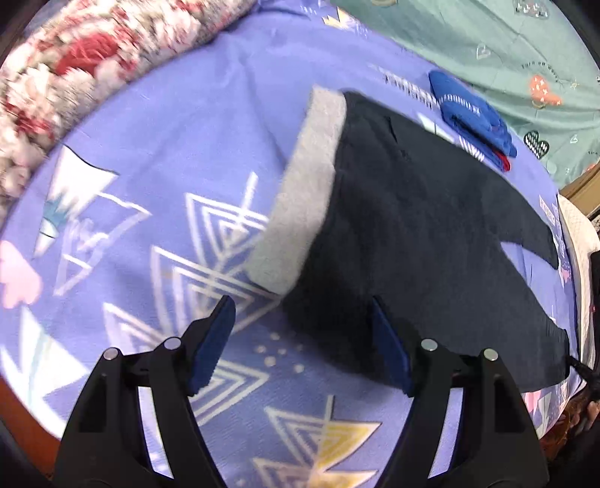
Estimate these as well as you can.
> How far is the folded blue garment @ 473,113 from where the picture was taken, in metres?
roughly 0.288 metres
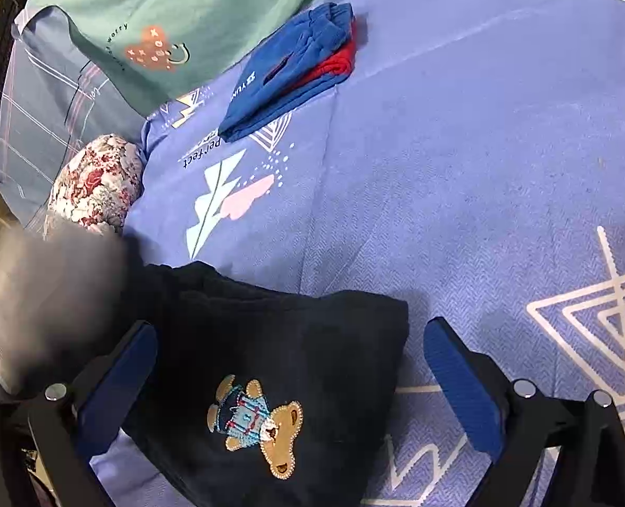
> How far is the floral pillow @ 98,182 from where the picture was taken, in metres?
roughly 0.657 metres
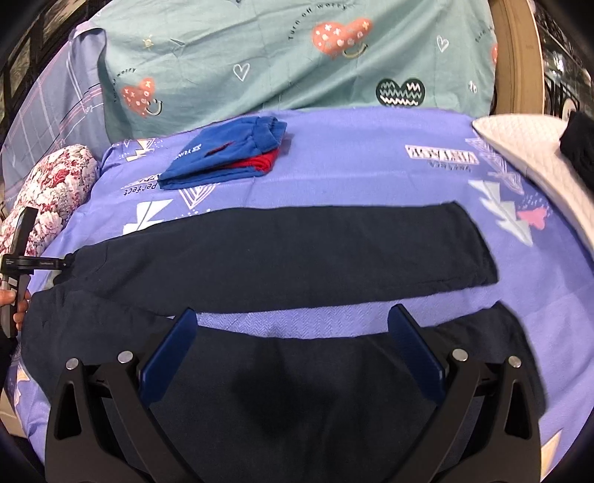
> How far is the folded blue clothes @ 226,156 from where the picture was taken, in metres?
roughly 0.339 metres
